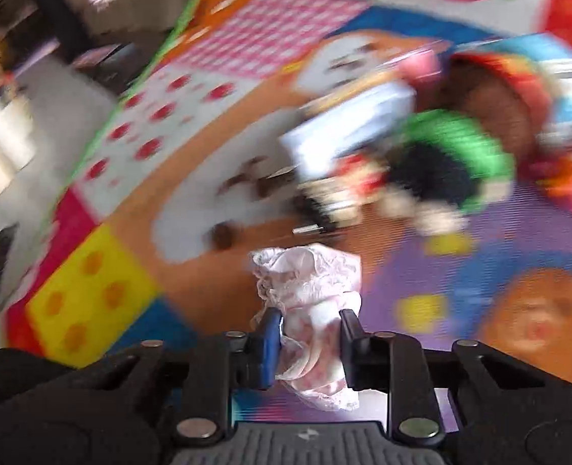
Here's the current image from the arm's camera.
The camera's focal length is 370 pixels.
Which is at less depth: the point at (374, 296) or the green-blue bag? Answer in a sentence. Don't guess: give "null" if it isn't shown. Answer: null
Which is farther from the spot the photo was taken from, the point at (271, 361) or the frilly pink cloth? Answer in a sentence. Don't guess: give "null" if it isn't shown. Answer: From the camera's viewpoint, the farther of the point at (271, 361) and the frilly pink cloth is the frilly pink cloth.
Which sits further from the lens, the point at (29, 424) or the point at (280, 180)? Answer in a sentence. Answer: Between the point at (280, 180) and the point at (29, 424), the greater distance from the camera belongs to the point at (280, 180).
